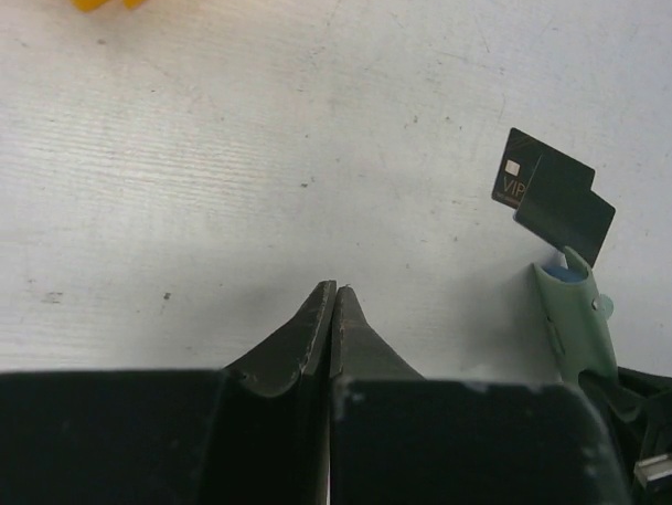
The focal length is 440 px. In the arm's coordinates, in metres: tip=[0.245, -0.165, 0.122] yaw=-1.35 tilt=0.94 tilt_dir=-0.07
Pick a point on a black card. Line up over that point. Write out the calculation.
Black card: pixel (525, 150)
Going straight down, the gripper lands at: (276, 273)
Error right in the picture ≈ 0.177 m
Error up in the picture ≈ 0.084 m
Picture right, in the arm's axes = (cos(yaw), sin(yaw)) = (cos(-1.35), sin(-1.35)) = (0.219, -0.976)
Picture up, in the arm's axes = (-sin(yaw), cos(yaw)) = (0.976, 0.219)
Move = error right × picture right + error up × picture up = 0.177 × (0.219, -0.976) + 0.084 × (0.976, 0.219) = (0.121, -0.154) m
Goal = tip + move = (0.245, -0.165) + (0.121, -0.154) = (0.366, -0.319) m
Distance to move = √(0.121² + (-0.154)²) = 0.196 m
Lined up already (within 0.02 m)? 0.196 ≥ 0.02, so no
